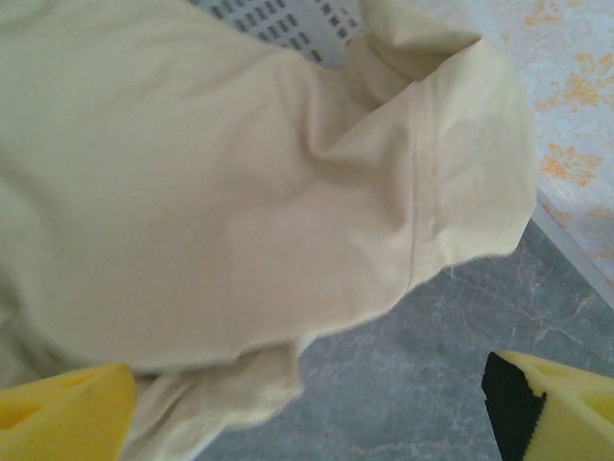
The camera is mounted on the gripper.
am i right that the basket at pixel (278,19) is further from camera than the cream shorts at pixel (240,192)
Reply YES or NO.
YES

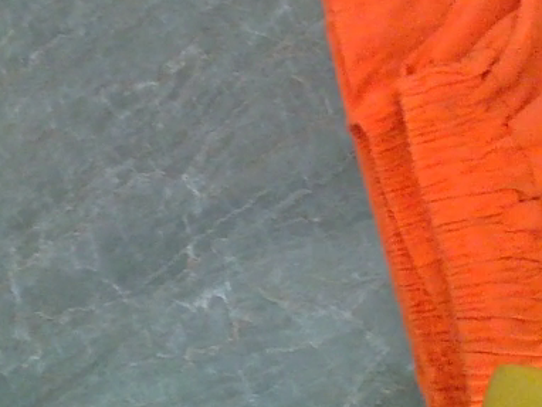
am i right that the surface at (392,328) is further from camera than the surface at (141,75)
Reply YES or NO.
NO

